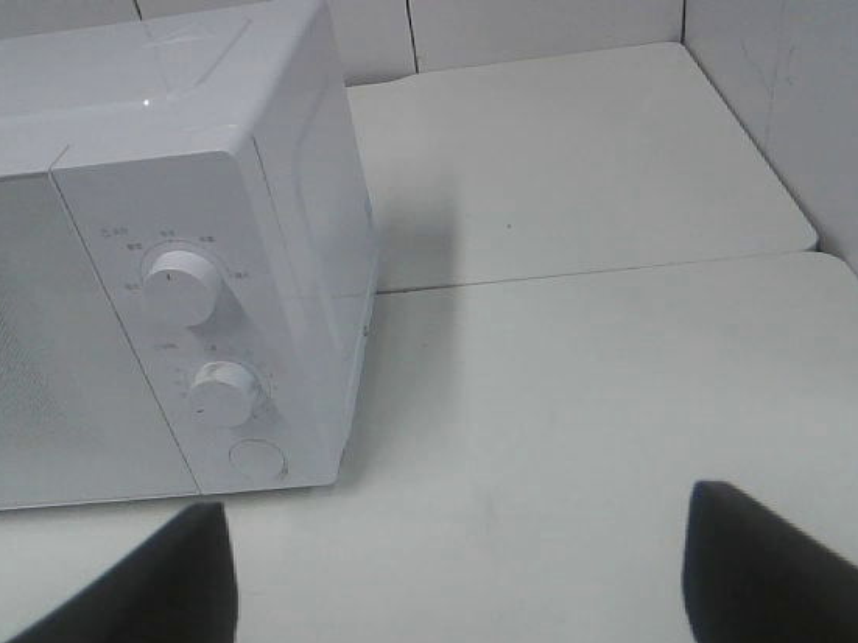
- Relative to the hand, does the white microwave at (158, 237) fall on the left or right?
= left
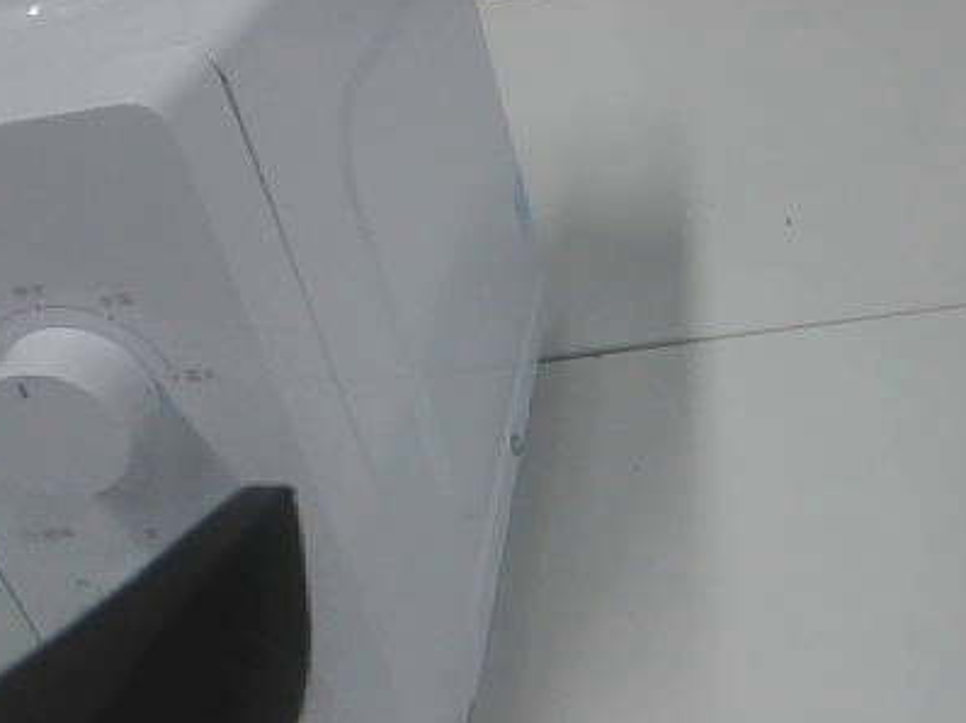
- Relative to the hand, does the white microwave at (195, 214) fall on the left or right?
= left
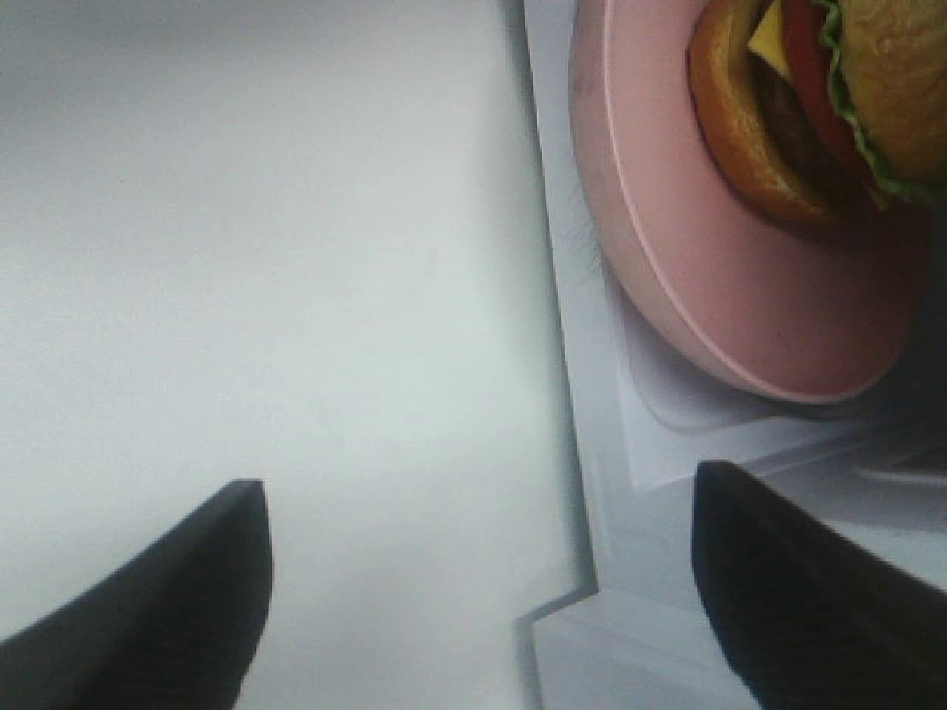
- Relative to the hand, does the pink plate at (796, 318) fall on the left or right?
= right
